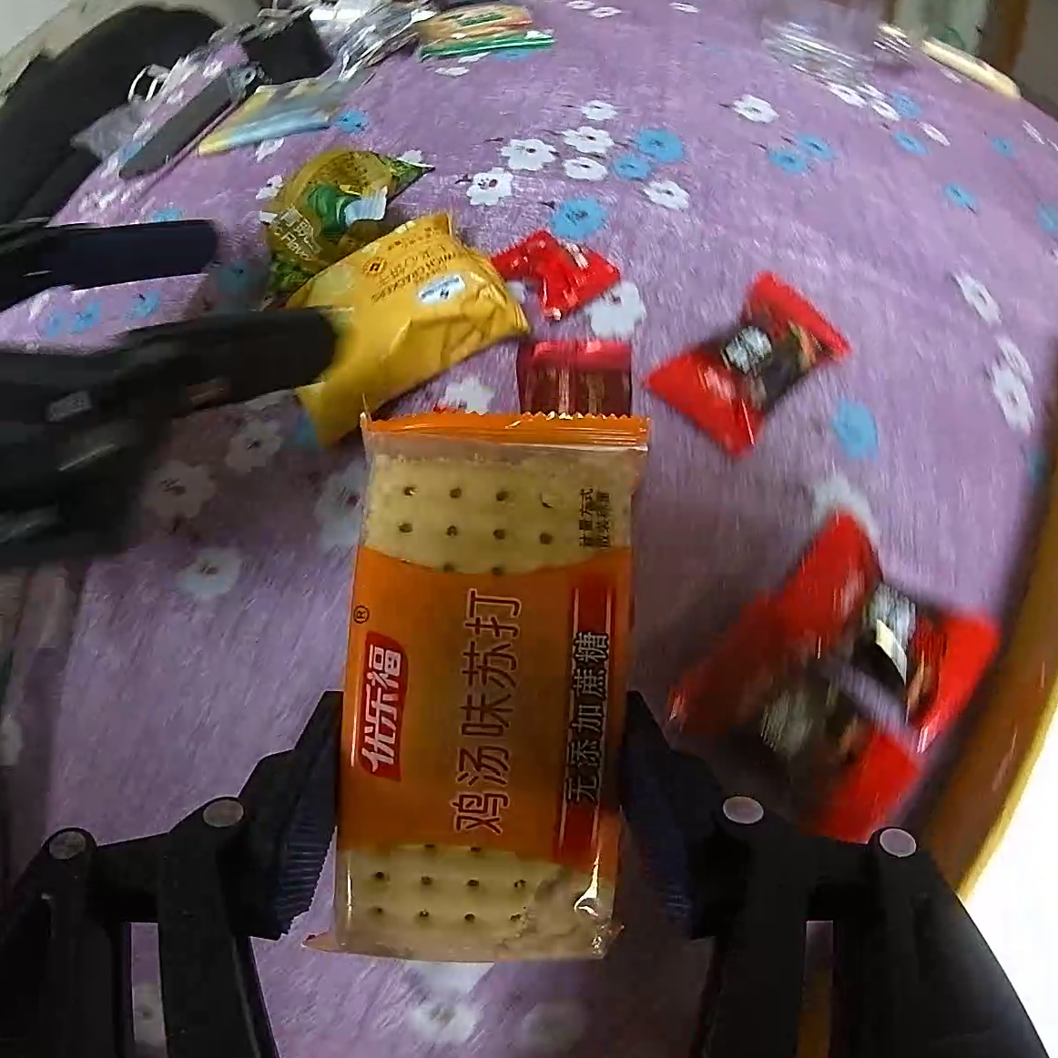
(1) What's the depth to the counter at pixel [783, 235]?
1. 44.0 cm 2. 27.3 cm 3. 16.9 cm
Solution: 3.
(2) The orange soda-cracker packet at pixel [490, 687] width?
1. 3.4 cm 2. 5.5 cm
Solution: 2.
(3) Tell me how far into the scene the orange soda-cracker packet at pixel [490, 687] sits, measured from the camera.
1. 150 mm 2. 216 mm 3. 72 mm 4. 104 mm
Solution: 4.
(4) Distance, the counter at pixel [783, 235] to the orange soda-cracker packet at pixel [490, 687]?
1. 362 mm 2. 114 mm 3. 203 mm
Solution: 3.
